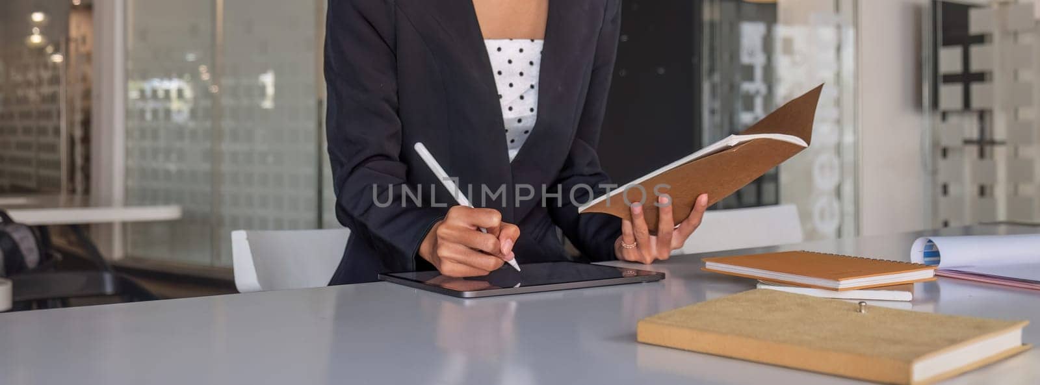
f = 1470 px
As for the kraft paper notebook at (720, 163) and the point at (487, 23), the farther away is the point at (487, 23).
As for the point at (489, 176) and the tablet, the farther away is the point at (489, 176).
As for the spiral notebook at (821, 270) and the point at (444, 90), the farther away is the point at (444, 90).
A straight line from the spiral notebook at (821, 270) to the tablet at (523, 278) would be 0.25 metres long.
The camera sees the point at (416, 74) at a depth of 1.53 metres.
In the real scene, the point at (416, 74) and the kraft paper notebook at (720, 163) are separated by 0.39 metres, point to point.
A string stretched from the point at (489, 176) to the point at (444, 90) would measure 0.10 metres.
